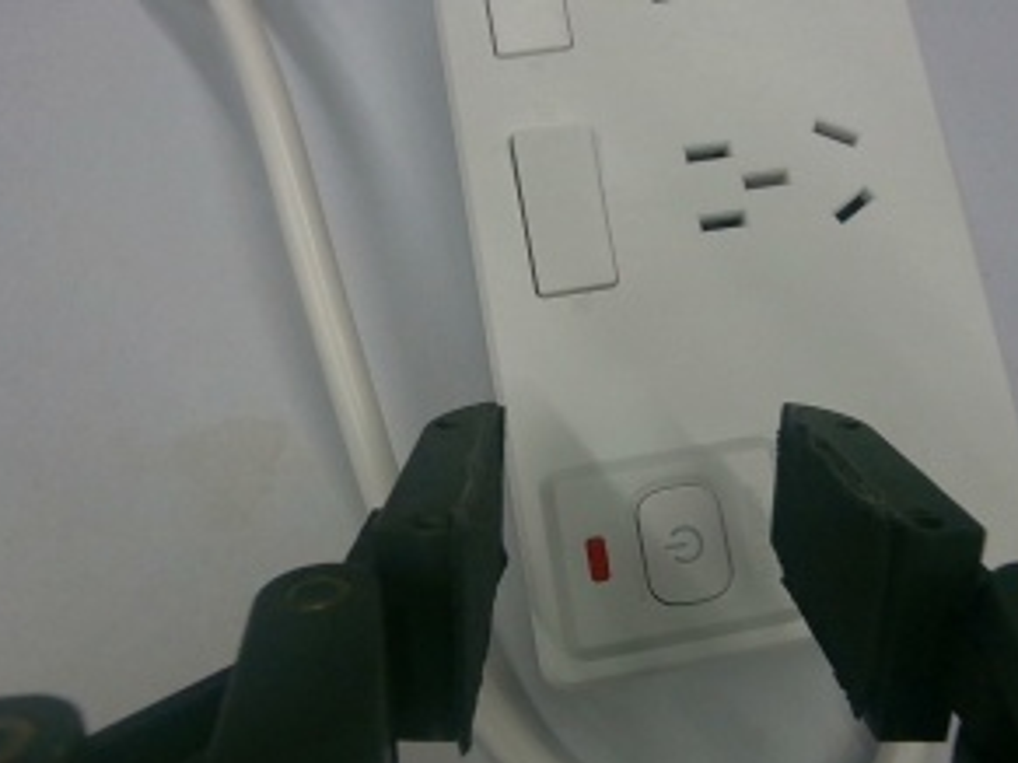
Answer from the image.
width of the power button? Use a full sentence.
In reality, the power button is 13 millimeters wide.
Give me the depth of the power strip. Use a full sentence.
Looking through the camera, the power strip is about 127 millimeters away.
camera to the power button distance pls
Use a full sentence.
The power button sits 118 millimeters from the camera.
What is the length of the power button at its widest or tallest, whichever is longer? Use a full sentence.
Tip to tip, the power button measures about 18 millimeters.
